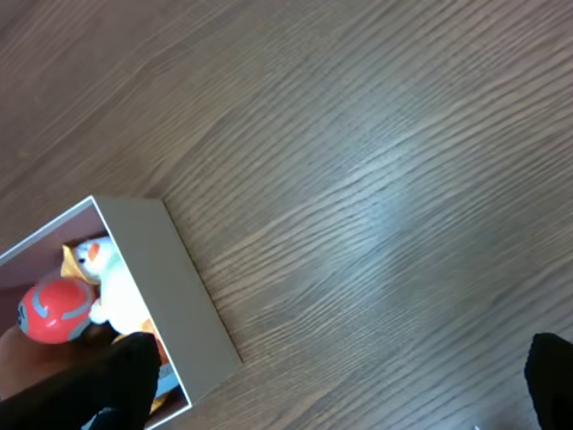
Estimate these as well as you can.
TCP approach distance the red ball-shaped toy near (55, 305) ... 196mm
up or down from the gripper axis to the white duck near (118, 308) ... down
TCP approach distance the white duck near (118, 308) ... 199mm
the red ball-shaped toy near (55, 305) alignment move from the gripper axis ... 245mm to the left, then 139mm down
